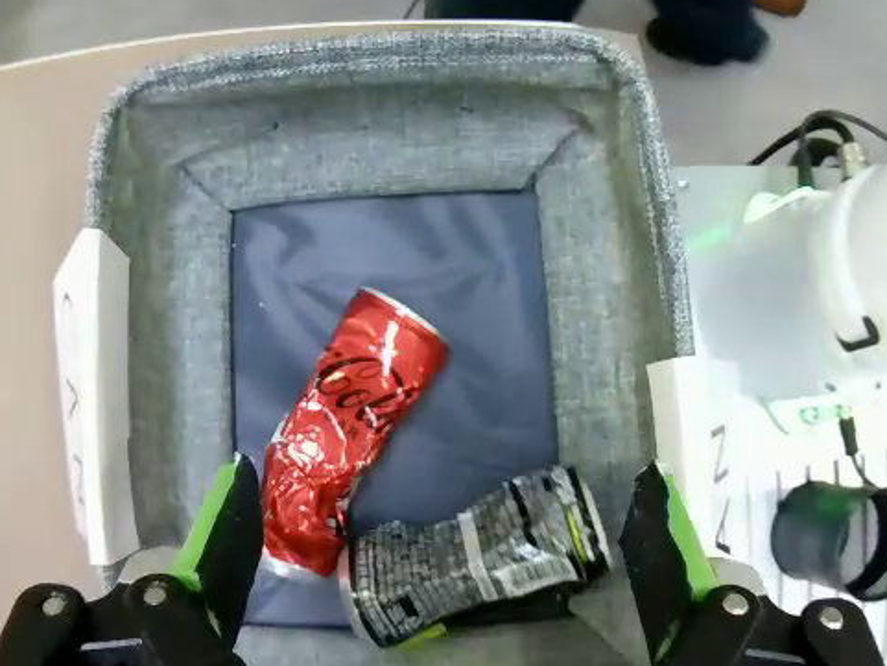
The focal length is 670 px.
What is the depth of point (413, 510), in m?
0.313
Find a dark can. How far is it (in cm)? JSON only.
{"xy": [480, 554], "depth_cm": 26.1}
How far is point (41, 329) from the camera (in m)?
0.338
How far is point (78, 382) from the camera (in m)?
0.240
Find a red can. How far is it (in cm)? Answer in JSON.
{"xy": [342, 451], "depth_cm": 27.8}
